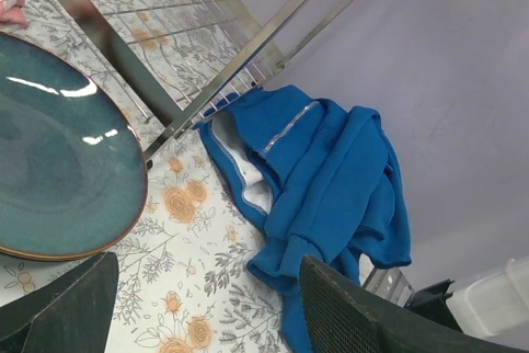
The gripper must shift which way to line up with the teal plate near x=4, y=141, left or right? left
Could you estimate how far the teal plate is from the camera? I need it in cm. 33.9 cm
